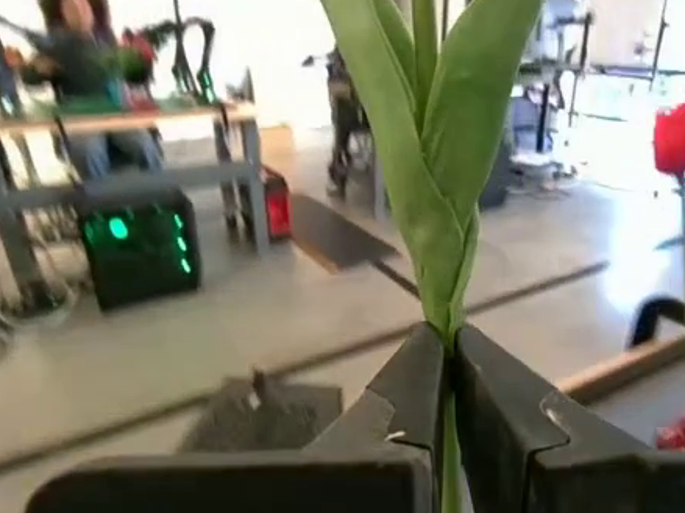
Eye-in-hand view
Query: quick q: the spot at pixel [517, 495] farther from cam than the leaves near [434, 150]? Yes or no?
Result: no
